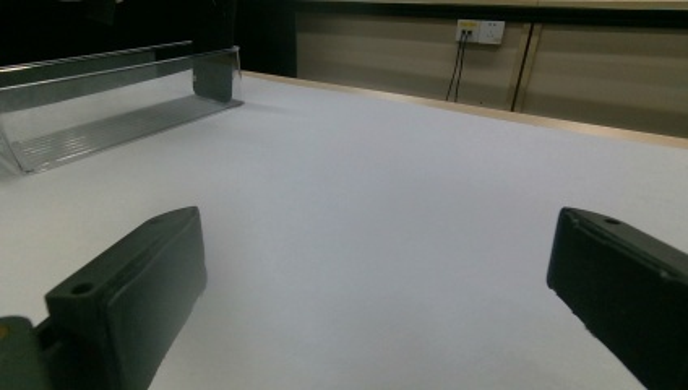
Between the surface at (68, 169) and the long ribbed tray near (104, 122), the distance is 57 mm.
Relative to the camera, the long ribbed tray near (104, 122) is deeper than the surface at (275, 288) by 152 mm.
Of the surface at (46, 244) and the surface at (68, 169), nearest the camera position is the surface at (46, 244).
From where the picture was taken, the surface at (320, 96) is about 505 mm away.
The surface at (374, 121) has a depth from the camera of 417 mm.
The distance from the camera to the surface at (344, 202) is 267 mm.
